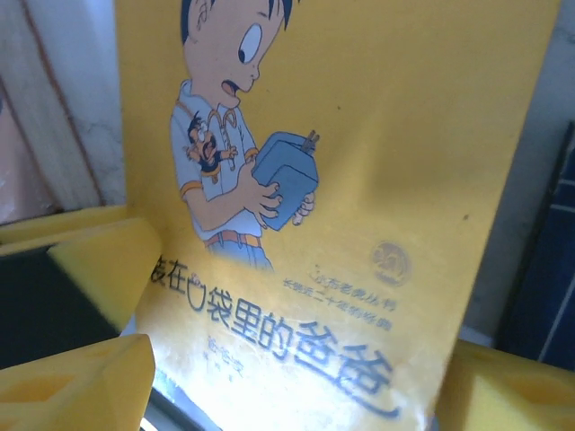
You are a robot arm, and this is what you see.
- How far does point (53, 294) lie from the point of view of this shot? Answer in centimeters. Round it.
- Maybe 11 cm.
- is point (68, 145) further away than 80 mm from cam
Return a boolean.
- True
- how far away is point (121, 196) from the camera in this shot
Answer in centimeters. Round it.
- 19 cm or so.
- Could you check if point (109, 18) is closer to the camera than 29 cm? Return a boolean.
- True
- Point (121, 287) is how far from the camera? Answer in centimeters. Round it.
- Somewhere near 12 cm.
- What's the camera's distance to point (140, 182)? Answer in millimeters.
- I'd say 141 mm.
